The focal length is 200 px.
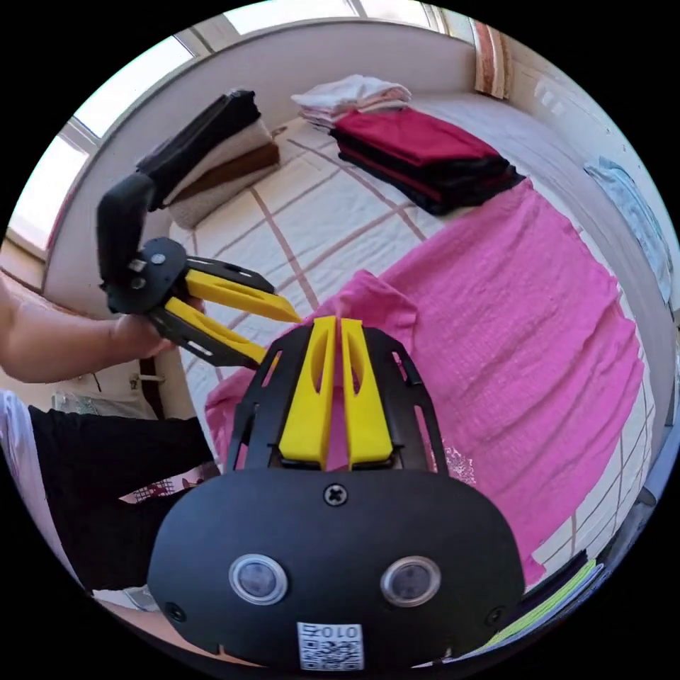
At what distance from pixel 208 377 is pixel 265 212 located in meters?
0.355

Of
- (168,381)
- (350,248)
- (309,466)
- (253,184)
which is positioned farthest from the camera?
(168,381)

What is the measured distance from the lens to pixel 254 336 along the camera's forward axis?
0.291 m

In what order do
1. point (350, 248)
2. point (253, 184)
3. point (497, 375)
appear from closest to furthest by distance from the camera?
1. point (497, 375)
2. point (350, 248)
3. point (253, 184)

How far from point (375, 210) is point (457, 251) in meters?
0.153

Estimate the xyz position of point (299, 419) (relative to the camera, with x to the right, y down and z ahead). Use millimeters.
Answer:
(-15, 28, 70)

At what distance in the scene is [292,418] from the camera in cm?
7.0

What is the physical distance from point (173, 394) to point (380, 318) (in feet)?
6.109

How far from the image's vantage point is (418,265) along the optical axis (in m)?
0.236

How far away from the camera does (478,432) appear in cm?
18.5

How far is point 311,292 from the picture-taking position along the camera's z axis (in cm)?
28.3

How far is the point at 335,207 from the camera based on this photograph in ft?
1.015

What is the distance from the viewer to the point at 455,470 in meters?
0.180

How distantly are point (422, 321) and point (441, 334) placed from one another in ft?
0.093

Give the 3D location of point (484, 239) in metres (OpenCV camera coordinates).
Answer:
(0.223, -0.160, 0.228)

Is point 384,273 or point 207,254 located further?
point 207,254

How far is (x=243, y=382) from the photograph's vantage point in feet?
0.835

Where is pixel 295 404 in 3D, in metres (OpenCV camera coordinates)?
(-0.017, 0.023, 0.075)

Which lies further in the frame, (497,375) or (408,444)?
(497,375)

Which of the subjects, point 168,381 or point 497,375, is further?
point 168,381

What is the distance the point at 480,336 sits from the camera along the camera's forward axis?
210mm

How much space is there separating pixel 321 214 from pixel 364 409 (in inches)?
14.03

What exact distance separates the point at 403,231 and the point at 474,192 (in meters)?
0.154
